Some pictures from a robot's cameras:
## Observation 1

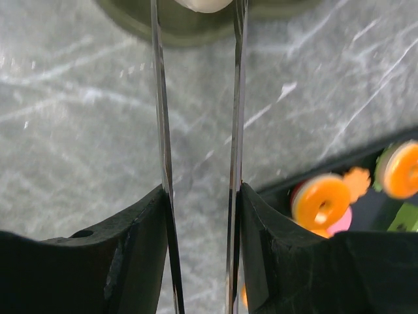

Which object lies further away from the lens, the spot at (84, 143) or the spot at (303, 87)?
The spot at (303, 87) lies farther out.

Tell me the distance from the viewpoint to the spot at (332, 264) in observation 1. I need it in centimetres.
The depth is 3.3 centimeters.

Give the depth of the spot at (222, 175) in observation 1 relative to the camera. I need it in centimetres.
Its depth is about 27.6 centimeters.

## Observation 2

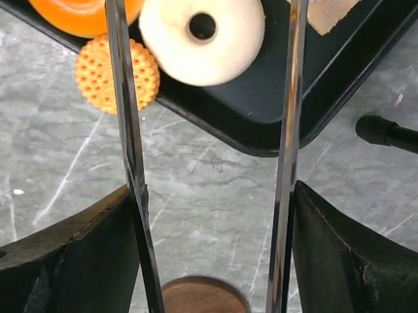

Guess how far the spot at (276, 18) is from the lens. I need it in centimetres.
Roughly 22.8 centimeters from the viewpoint.

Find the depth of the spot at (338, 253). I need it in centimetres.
That's 7.7 centimeters.

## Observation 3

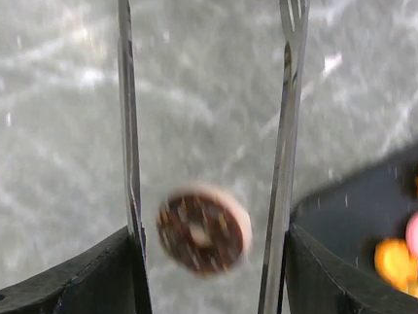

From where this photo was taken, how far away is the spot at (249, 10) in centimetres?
The depth is 29.4 centimeters.

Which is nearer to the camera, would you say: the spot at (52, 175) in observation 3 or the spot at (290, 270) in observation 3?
Pretty sure it's the spot at (290, 270) in observation 3.

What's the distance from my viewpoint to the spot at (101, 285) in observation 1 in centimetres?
Maybe 5.9 centimeters.

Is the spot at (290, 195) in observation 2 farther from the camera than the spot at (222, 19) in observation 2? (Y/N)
N

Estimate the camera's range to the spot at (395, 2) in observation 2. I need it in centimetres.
It's roughly 21.1 centimeters from the lens.

